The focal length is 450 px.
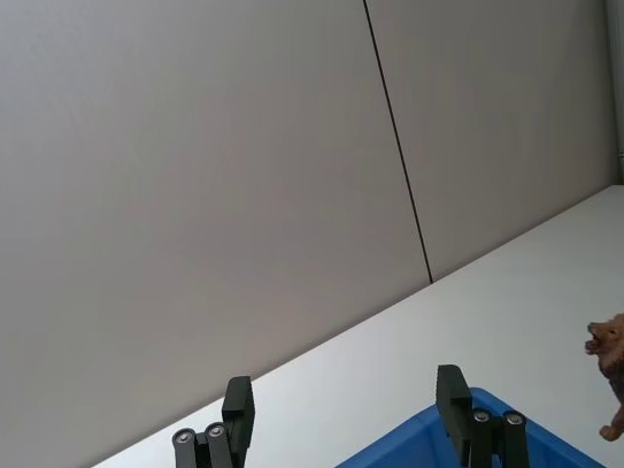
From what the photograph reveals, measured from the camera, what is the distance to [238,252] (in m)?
0.538

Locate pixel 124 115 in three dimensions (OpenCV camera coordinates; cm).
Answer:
(-19.1, -12.1, 46.4)

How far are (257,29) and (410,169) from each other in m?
0.270

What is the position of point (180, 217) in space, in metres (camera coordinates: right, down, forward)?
(-0.145, -0.018, 0.503)

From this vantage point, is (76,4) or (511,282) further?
(511,282)

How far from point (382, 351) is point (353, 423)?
0.391 feet

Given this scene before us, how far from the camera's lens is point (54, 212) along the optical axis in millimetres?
447

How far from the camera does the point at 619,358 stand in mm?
225

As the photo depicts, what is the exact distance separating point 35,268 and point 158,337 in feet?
0.473

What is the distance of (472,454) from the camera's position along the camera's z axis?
0.474ft

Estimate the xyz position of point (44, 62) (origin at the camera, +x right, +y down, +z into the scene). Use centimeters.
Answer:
(-25.3, -16.2, 42.8)

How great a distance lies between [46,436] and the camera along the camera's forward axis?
0.475 metres

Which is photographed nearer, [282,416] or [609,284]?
[282,416]

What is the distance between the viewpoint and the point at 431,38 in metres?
0.606

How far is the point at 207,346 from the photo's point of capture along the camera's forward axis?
1.767ft

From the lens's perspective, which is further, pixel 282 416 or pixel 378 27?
pixel 378 27

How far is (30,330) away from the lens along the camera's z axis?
17.83 inches

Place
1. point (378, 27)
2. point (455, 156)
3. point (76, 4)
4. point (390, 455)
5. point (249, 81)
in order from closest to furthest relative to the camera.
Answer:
point (390, 455) → point (76, 4) → point (249, 81) → point (378, 27) → point (455, 156)

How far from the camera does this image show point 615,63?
73.1 centimetres

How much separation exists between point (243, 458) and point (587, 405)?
1.147 ft

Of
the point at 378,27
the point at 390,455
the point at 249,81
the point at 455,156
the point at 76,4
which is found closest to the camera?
the point at 390,455

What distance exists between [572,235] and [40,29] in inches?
28.54

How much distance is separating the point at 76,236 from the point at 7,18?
0.207 m
